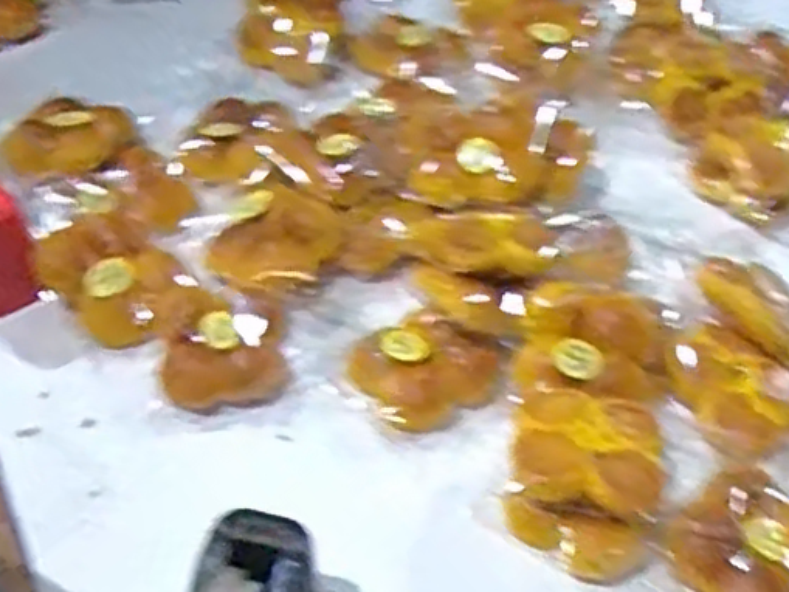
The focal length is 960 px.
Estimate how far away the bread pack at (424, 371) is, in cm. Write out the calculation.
Endpoints: (377, 409), (502, 347)
Actual size ≈ 11.8 cm
Size in the image = √((502 - 377)² + (409 - 347)²) = 140 px
Distance from the camera = focal length · actual size / size in the image = 960 · 11.8 / 140 = 80.9 cm
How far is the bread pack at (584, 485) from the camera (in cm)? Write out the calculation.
Endpoints: (587, 393), (587, 580)
Actual size ≈ 14.5 cm
Size in the image = 580 - 393 = 187 px
Distance from the camera = focal length · actual size / size in the image = 960 · 14.5 / 187 = 74.4 cm
